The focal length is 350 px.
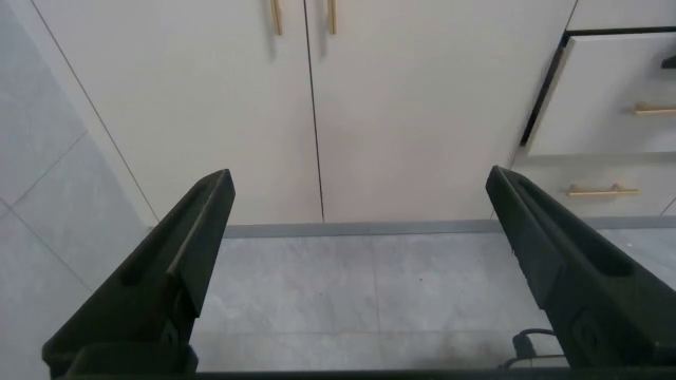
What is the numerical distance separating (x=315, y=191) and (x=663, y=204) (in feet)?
3.03

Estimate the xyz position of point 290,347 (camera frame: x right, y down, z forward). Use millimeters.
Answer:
(-107, 352, 772)

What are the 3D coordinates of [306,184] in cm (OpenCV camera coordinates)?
(-7.0, -2.2, 77.8)

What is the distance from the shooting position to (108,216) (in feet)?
2.27

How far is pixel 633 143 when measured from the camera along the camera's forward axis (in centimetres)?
73.2

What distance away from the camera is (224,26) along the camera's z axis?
528 mm

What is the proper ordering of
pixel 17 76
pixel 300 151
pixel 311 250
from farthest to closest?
1. pixel 311 250
2. pixel 300 151
3. pixel 17 76

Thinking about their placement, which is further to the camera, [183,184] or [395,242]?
[395,242]

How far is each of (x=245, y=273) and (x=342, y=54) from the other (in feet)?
2.04

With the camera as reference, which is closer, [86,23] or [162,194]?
[86,23]

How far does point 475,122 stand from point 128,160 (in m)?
0.71

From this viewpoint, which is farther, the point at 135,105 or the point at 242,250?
the point at 242,250

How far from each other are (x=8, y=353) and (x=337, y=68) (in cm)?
64.4

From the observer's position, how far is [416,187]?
795 mm

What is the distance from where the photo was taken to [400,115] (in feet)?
2.15

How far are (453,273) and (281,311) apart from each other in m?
0.45

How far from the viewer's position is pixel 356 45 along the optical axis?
1.828 ft

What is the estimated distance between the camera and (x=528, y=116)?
66.5 centimetres

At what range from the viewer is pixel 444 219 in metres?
0.88

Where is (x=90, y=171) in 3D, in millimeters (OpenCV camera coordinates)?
(-476, -43, 645)

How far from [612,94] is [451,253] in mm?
504

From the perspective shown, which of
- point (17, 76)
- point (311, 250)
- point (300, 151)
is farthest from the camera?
point (311, 250)

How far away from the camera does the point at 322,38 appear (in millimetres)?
547
